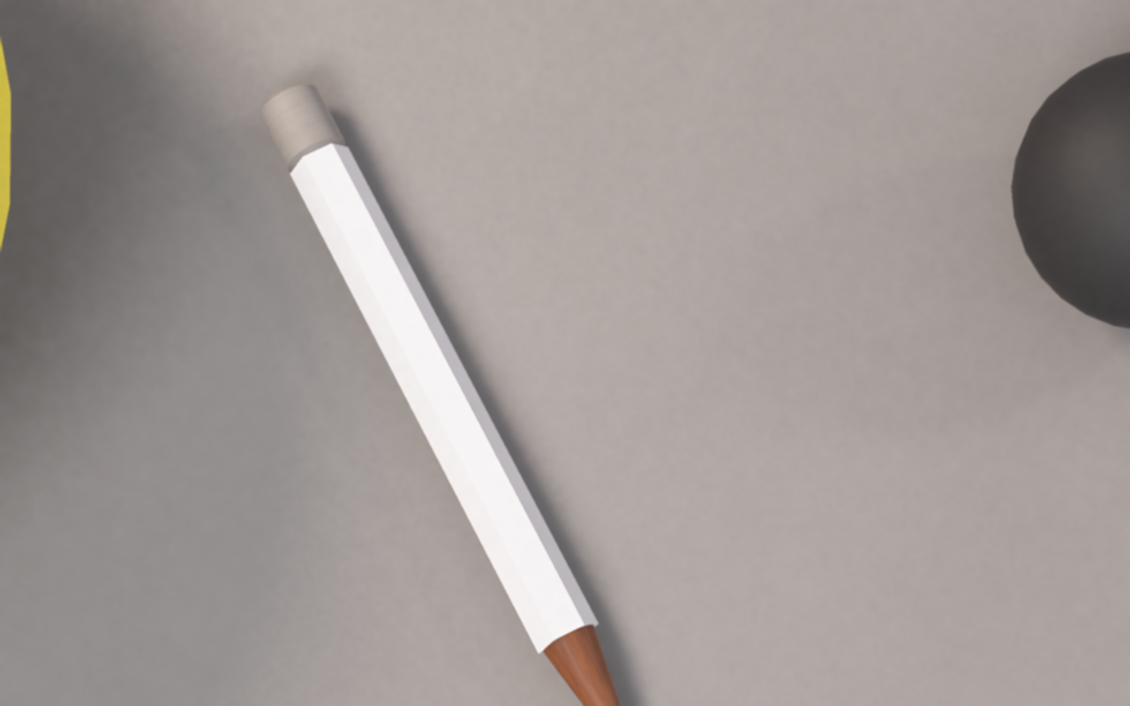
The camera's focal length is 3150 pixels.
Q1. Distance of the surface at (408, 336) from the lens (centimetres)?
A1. 48.4 centimeters

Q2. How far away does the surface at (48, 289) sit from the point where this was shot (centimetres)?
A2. 49.6 centimeters

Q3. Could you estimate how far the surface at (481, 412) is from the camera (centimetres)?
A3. 48.3 centimeters

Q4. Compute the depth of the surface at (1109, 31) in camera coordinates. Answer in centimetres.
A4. 51.1 centimeters

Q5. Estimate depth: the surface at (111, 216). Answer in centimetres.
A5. 50.0 centimeters

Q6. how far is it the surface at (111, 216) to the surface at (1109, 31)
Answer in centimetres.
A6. 16.4 centimeters

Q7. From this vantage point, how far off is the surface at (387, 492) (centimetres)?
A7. 48.6 centimeters

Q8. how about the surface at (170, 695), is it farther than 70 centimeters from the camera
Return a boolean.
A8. false

